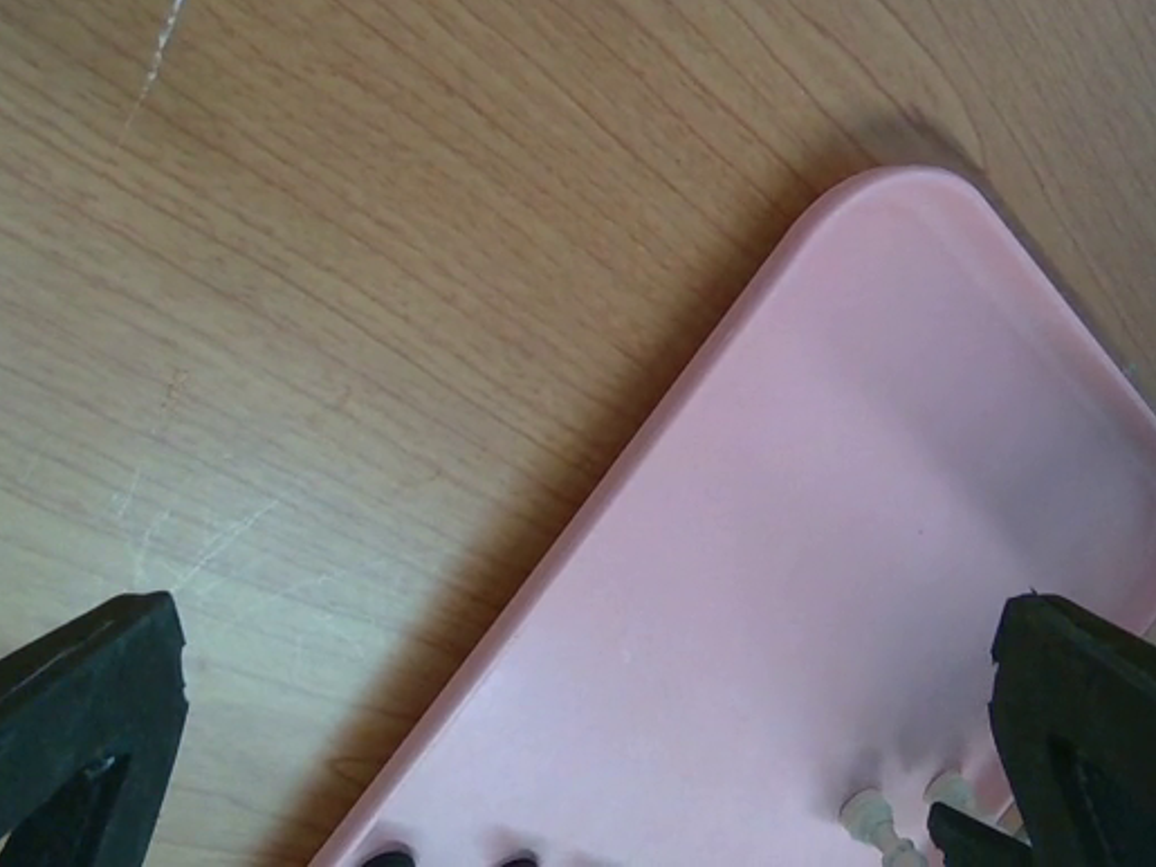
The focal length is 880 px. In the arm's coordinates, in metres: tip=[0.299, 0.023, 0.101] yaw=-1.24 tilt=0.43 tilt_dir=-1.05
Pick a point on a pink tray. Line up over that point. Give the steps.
Pink tray: pixel (901, 441)
Where the gripper would land: (399, 364)
Offset right in the image ≈ 0.130 m
Offset up in the image ≈ -0.041 m
Image right, in the arm's axes = (cos(yaw), sin(yaw)) = (cos(-1.24), sin(-1.24)) = (0.325, -0.946)
Image up, in the arm's axes = (-sin(yaw), cos(yaw)) = (0.946, 0.325)
Move = offset right * image right + offset up * image up = 0.130 * (0.325, -0.946) + (-0.041) * (0.946, 0.325) = (0.003, -0.136) m
Goal = tip + move = (0.299, 0.023) + (0.003, -0.136) = (0.302, -0.113) m
Distance to move = sqrt(0.003^2 + (-0.136)^2) = 0.136 m
Lined up before moving (within 0.02 m)? 0.136 >= 0.02, so no
